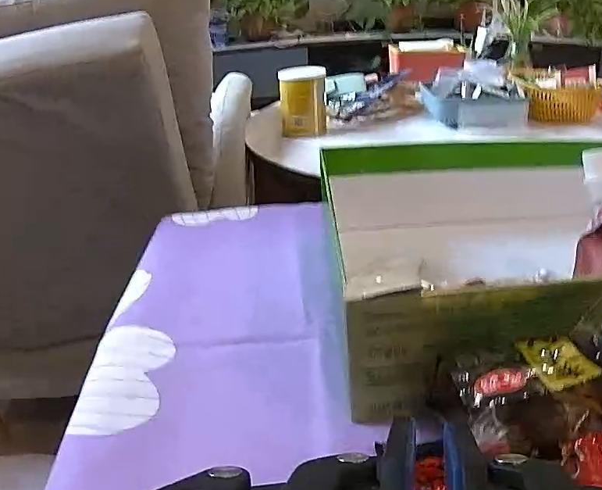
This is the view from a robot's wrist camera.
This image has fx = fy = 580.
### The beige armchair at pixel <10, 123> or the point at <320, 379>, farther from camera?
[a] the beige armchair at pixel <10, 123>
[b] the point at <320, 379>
a

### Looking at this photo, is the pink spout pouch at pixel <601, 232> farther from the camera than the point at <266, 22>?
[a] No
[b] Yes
a

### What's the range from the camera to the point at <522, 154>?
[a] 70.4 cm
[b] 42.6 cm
b

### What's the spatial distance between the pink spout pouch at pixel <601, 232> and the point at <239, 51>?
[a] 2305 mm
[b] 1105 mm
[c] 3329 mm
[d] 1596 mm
a

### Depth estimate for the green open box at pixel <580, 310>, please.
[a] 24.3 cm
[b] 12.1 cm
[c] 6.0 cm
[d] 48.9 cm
a

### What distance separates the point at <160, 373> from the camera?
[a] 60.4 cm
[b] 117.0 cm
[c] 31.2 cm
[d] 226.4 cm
c

